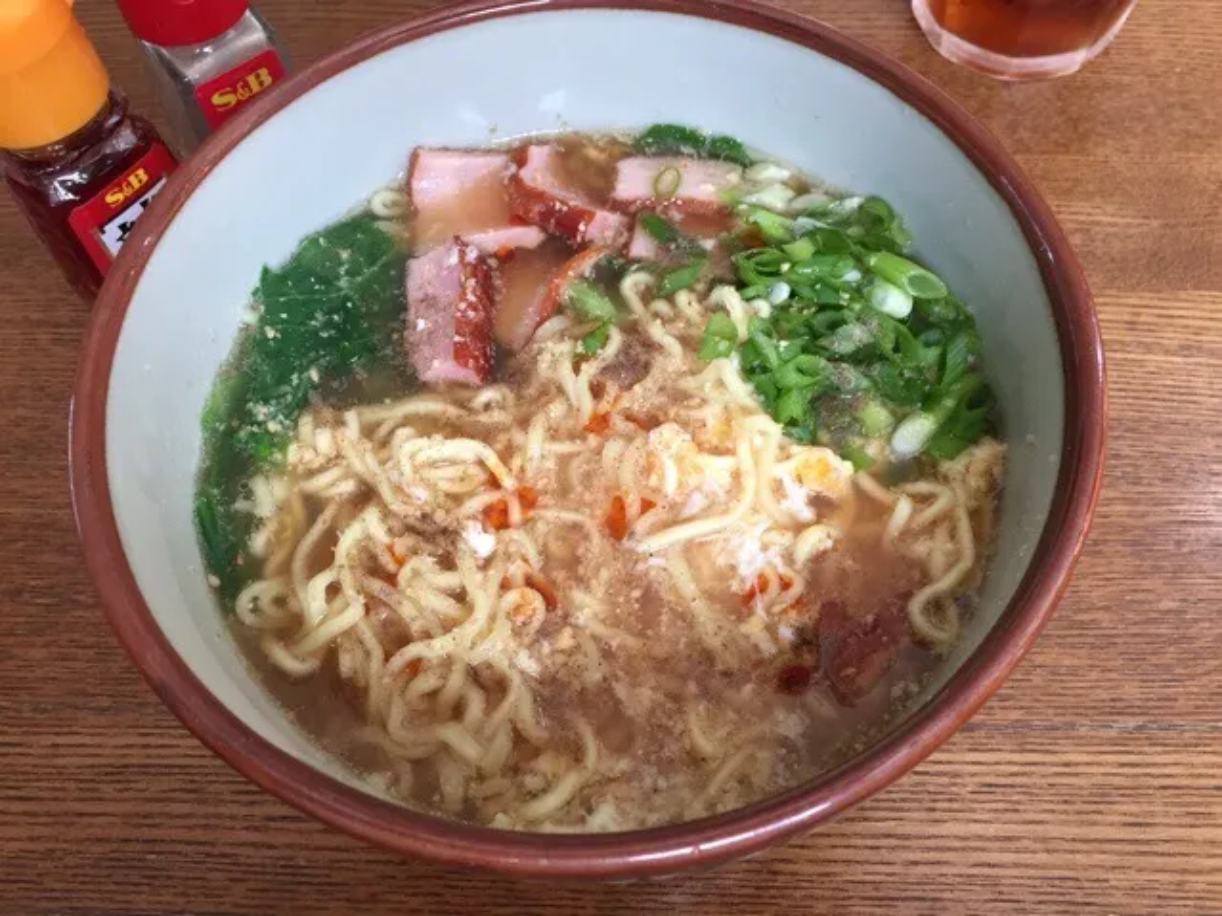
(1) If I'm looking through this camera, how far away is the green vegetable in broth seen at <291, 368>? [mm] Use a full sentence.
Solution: Looking through the camera, the green vegetable in broth seen at <291, 368> is about 353 millimeters away.
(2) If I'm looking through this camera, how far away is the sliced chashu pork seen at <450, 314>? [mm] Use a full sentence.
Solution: Looking through the camera, the sliced chashu pork seen at <450, 314> is about 355 millimeters away.
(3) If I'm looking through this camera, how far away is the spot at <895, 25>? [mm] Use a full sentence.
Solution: Looking through the camera, the spot at <895, 25> is about 411 millimeters away.
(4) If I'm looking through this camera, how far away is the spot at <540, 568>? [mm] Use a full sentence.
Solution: Looking through the camera, the spot at <540, 568> is about 330 millimeters away.
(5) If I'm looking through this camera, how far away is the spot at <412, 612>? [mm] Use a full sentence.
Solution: Looking through the camera, the spot at <412, 612> is about 324 millimeters away.
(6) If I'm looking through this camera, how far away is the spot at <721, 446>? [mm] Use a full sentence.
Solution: Looking through the camera, the spot at <721, 446> is about 339 millimeters away.
